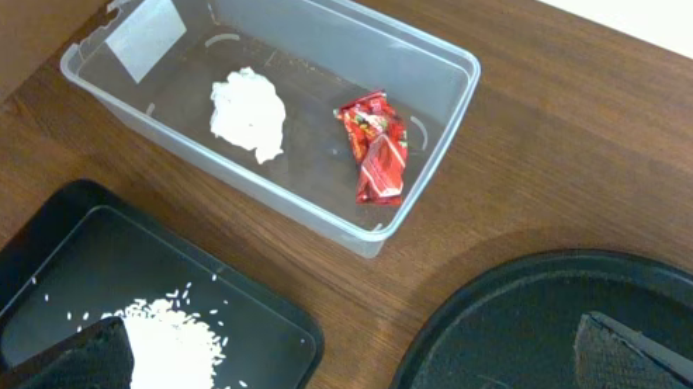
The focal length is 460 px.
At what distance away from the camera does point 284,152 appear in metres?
0.449

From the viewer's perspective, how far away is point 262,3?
455 millimetres

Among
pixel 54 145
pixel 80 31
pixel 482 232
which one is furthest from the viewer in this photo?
pixel 80 31

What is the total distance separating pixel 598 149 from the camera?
0.448m

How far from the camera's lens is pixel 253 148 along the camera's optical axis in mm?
441

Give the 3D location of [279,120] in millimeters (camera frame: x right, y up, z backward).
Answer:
(-65, 72, -439)

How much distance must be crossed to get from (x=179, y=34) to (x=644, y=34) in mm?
514

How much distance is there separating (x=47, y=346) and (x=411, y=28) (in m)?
0.404

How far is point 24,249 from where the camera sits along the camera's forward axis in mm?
389

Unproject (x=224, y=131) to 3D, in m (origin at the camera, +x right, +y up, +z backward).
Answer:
(-0.117, 0.061, -0.439)

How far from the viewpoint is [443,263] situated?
15.99 inches

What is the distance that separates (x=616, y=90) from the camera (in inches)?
18.73

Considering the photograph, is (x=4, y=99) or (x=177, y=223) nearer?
(x=177, y=223)

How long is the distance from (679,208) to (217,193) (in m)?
0.439

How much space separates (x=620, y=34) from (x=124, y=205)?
1.824 ft

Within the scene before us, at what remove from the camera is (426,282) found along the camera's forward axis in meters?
0.400

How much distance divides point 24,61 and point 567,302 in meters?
0.587

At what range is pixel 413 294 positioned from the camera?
396 mm

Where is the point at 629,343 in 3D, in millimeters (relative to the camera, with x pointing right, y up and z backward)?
(48, -26, -77)

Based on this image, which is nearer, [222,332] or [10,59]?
[222,332]

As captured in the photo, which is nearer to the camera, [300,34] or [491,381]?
[491,381]

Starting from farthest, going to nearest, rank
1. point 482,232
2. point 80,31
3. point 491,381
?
point 80,31
point 482,232
point 491,381

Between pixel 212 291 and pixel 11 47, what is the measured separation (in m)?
0.333
